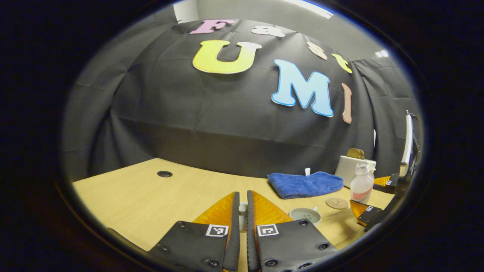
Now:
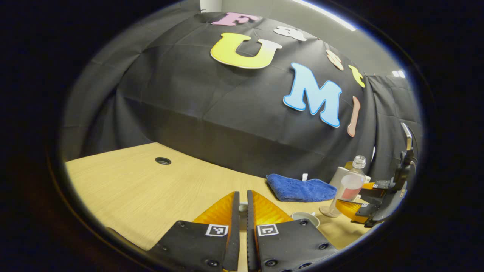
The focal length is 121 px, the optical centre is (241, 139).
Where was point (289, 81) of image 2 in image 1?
[275, 79]
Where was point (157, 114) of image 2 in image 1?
[153, 130]
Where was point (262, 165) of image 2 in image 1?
[262, 166]
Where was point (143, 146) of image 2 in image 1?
[145, 162]
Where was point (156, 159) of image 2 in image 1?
[158, 173]
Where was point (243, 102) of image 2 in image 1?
[232, 107]
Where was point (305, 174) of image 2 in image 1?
[308, 169]
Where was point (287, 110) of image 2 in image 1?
[277, 107]
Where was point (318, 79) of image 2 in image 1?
[303, 72]
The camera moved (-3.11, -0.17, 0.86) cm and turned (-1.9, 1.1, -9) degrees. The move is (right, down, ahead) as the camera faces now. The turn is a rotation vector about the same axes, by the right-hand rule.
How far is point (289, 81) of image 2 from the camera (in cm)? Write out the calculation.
Match in image 1: (275, 79)
Lens distortion: too large to triangulate
Estimated depth ≈ 50.8 cm
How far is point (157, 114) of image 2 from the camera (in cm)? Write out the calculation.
Match in image 1: (153, 130)
Lens distortion: too large to triangulate
Estimated depth ≈ 43.9 cm
